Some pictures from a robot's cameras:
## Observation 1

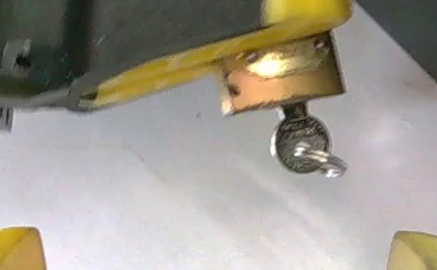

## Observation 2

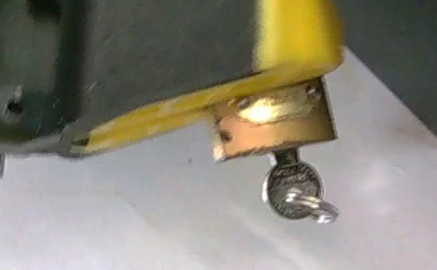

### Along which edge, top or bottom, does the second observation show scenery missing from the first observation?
top

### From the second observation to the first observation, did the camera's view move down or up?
down

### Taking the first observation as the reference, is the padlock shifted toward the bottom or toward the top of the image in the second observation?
toward the bottom

